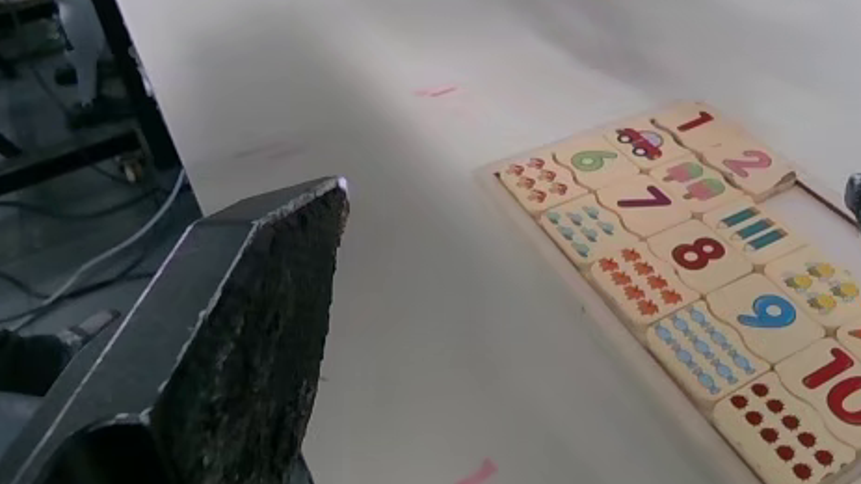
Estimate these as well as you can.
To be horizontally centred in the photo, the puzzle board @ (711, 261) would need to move left.
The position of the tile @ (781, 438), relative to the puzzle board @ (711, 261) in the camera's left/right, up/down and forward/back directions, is 0.6 cm to the right, 4.4 cm down and 6.2 cm back.
